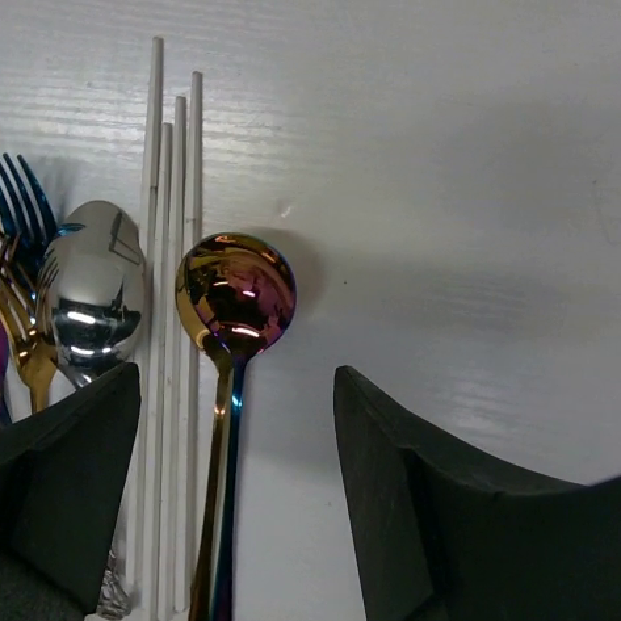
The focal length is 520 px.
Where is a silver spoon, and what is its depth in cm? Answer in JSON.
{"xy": [92, 278], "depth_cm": 18.8}
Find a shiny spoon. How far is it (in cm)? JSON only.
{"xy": [235, 282], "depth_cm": 16.8}
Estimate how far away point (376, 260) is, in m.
0.19
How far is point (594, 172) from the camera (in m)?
0.17
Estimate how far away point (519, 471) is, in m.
0.08
